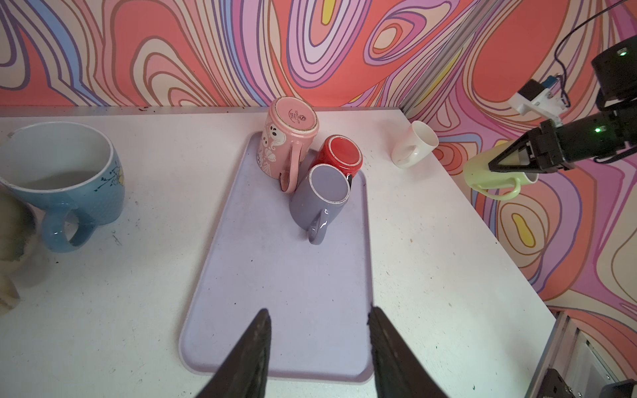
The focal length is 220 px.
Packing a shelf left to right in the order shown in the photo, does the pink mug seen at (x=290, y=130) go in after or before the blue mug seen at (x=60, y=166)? after
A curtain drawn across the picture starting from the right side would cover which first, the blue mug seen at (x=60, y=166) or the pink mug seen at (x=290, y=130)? the pink mug
